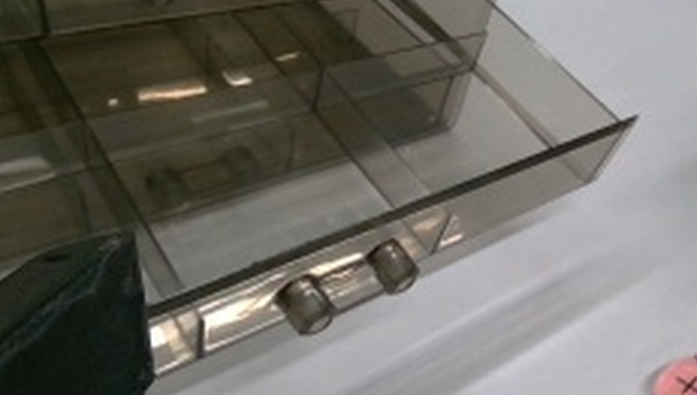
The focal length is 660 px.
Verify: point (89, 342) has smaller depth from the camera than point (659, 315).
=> yes
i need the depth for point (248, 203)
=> About 9.2 in.
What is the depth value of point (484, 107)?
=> Maybe 11.9 in.
